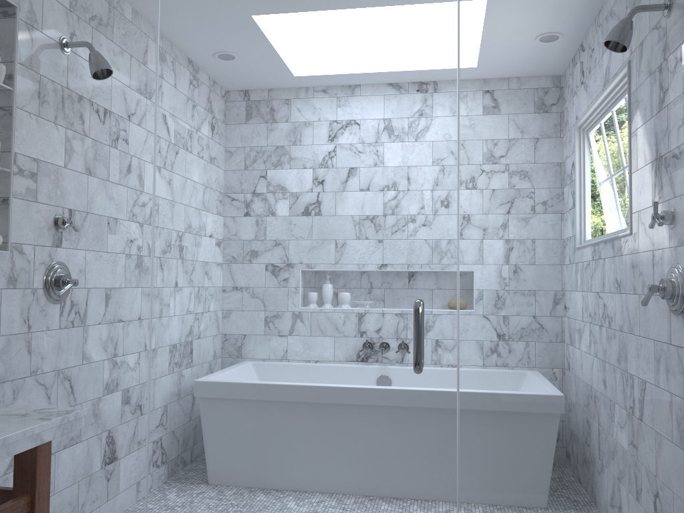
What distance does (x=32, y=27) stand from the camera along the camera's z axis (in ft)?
17.2

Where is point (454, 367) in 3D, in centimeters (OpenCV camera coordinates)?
(102, 100, 536)

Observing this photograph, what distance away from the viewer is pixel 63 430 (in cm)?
145

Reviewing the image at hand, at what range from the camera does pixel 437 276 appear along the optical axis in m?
5.81

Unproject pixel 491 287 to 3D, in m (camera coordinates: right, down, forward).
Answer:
(1.43, 0.30, 5.66)

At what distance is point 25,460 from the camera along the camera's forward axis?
1396 mm

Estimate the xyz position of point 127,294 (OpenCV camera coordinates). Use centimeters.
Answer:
(-175, 31, 483)

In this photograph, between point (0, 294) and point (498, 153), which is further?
point (498, 153)

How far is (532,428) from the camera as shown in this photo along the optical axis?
450 cm

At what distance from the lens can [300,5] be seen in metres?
5.83

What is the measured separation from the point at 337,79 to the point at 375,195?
4.70ft

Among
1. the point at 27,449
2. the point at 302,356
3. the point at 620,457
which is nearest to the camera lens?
the point at 27,449

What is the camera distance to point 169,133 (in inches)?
228

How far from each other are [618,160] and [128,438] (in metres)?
4.79

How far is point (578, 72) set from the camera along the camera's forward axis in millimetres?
6045

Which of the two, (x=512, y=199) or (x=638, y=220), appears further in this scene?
(x=512, y=199)

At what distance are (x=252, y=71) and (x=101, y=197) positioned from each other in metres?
2.32

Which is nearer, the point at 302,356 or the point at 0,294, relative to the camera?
the point at 0,294

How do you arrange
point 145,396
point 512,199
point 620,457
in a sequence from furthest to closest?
1. point 512,199
2. point 145,396
3. point 620,457

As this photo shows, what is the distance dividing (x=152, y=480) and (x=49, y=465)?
11.0 ft

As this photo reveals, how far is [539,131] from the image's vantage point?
6.24 meters

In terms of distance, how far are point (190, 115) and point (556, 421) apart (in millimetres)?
4475

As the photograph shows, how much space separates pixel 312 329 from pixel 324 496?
1.67 m
